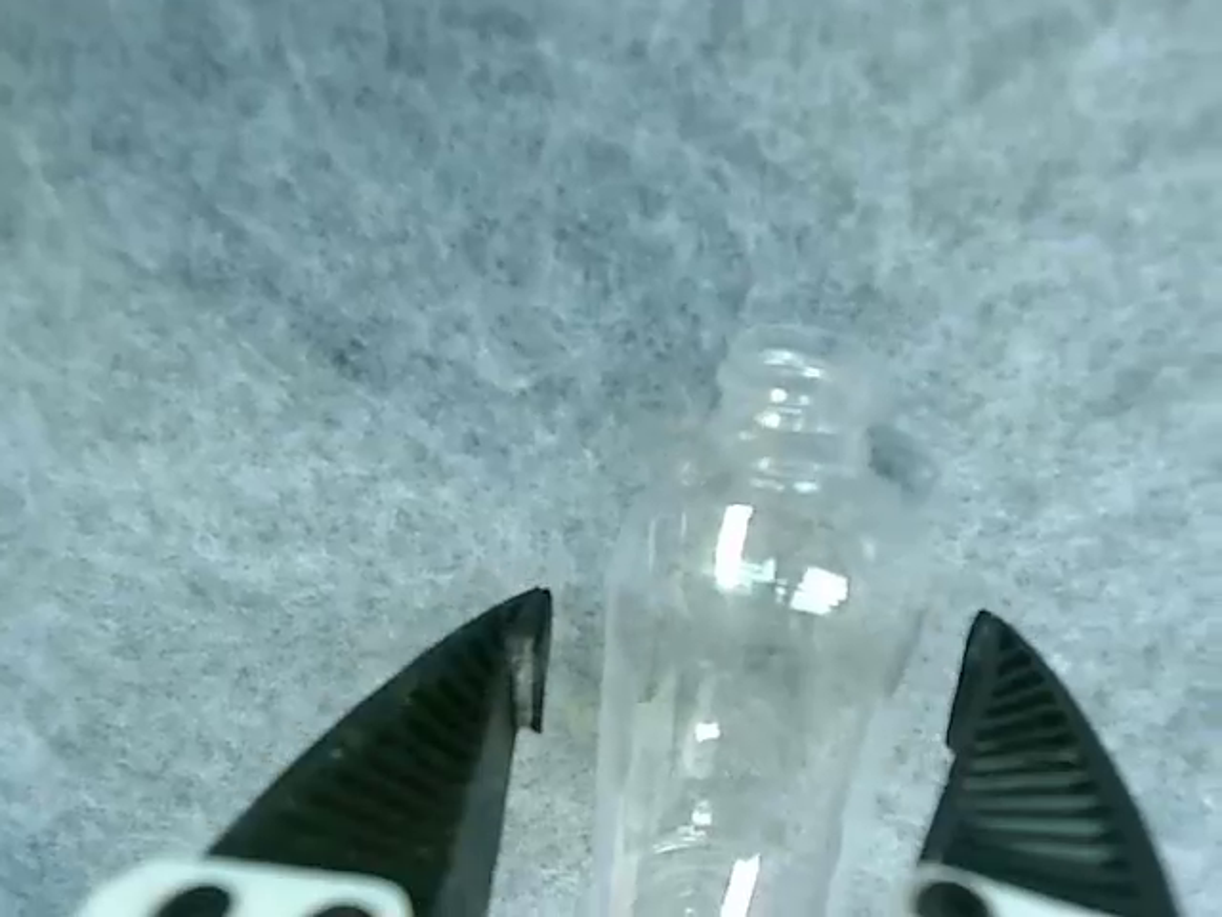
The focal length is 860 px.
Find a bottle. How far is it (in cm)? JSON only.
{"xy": [766, 610], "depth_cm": 13.1}
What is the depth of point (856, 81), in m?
0.105
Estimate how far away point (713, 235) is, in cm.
11.5
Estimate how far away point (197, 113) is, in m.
0.114
